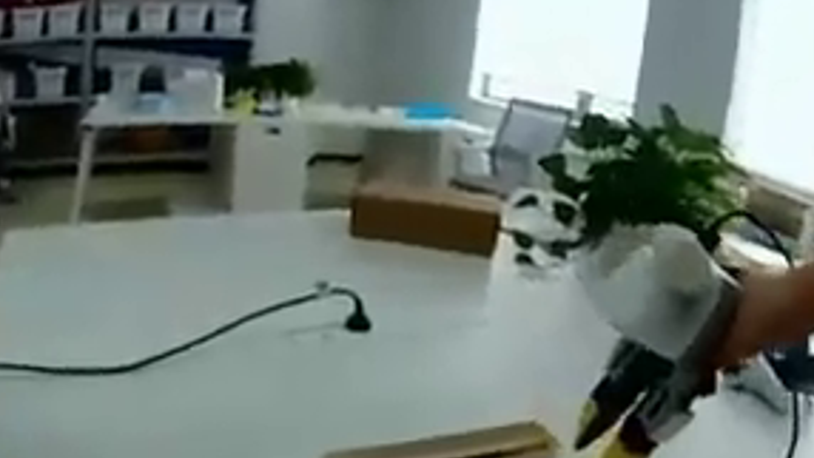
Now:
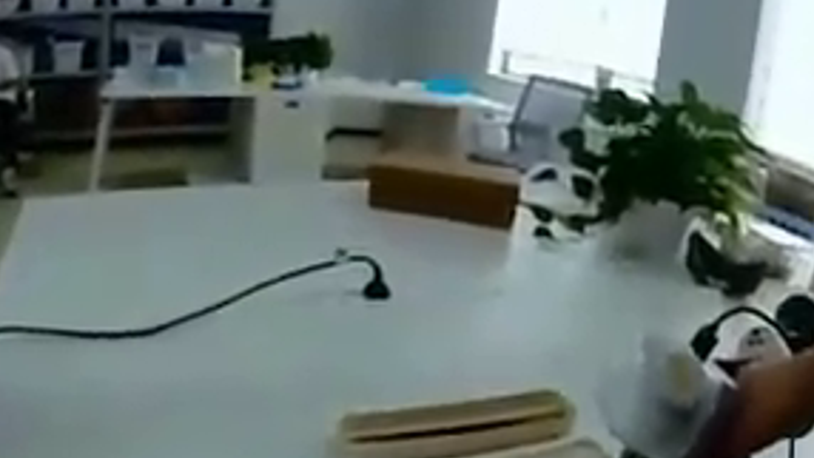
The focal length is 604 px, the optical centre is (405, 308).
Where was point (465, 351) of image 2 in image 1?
[447, 383]
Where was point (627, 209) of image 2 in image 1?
[608, 233]
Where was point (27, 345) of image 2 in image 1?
[8, 382]
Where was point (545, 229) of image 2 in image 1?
[526, 255]
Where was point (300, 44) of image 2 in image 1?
[282, 70]
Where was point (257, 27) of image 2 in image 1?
[239, 53]
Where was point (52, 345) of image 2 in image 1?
[34, 381]
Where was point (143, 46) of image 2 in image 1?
[125, 73]
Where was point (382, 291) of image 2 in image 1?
[363, 324]
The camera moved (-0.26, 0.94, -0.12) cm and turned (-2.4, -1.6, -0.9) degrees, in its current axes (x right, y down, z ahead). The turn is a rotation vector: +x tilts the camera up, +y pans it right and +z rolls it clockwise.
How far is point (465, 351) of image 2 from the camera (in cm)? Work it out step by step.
In image 1: (447, 383)
Lens distortion: small
With the camera's turn undone = (447, 383) rotated by (2.4, 1.6, 0.9) degrees = (463, 358)
Disparity in y = 358 - 351 = 7 px, too small to triangulate
Depth by eye ≈ 73.2 cm
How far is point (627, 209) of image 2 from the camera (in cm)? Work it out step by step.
In image 1: (608, 233)
Lens distortion: too large to triangulate
Depth by eye ≈ 114.8 cm
